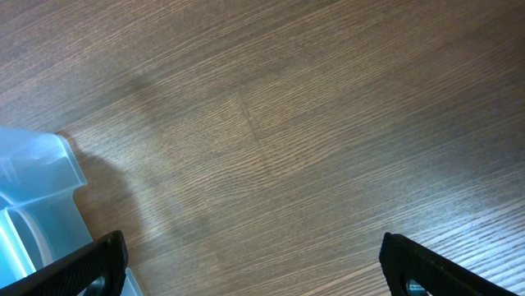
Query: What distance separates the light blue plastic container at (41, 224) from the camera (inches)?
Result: approximately 9.2 in
